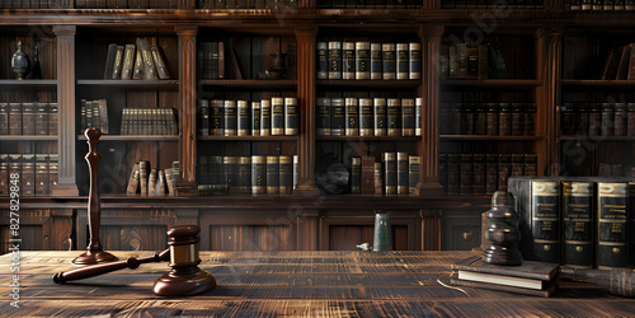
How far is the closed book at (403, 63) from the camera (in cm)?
288.5
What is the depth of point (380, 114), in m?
2.92
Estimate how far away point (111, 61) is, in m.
2.93
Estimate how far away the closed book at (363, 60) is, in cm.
288.1
